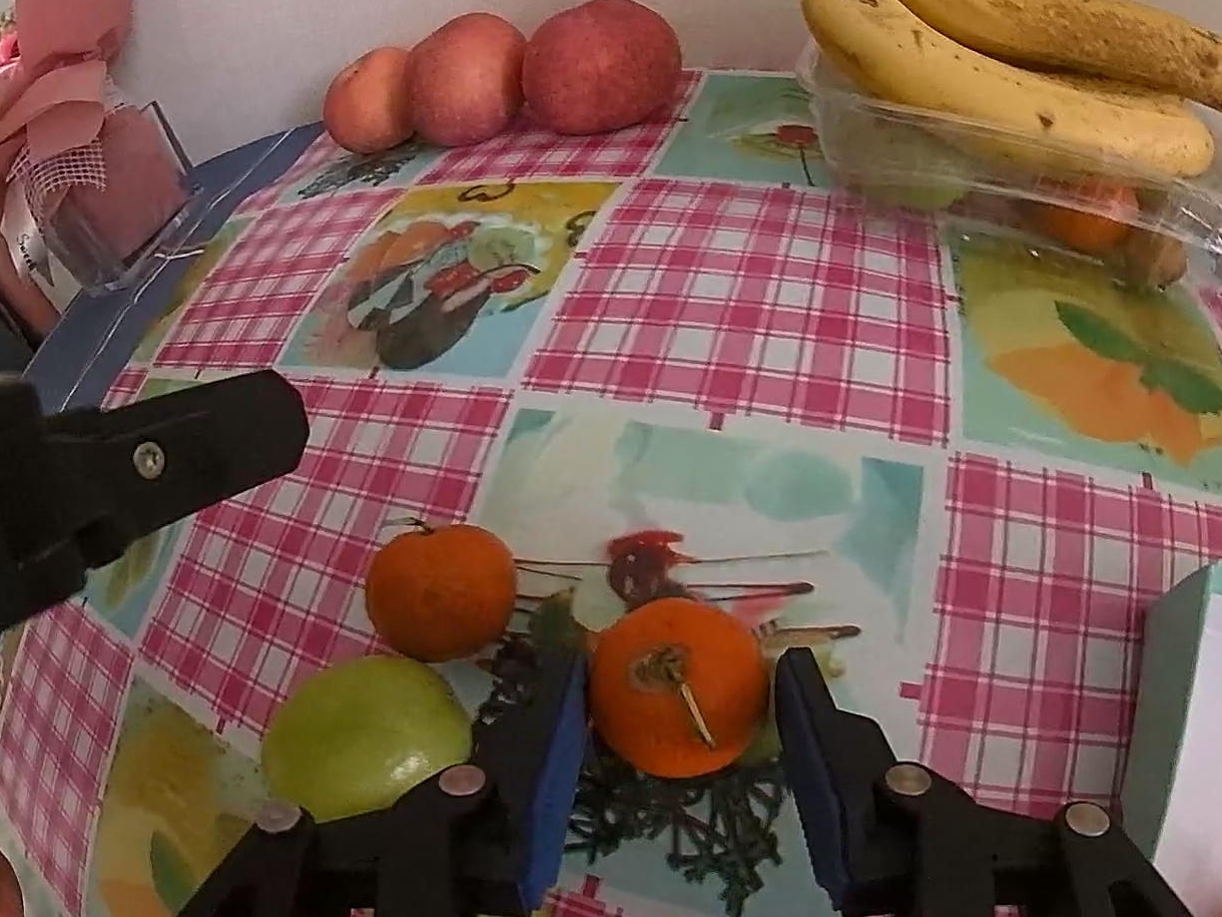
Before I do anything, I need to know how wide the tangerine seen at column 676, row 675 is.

3.3 centimetres

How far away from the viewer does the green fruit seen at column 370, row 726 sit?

10.6 centimetres

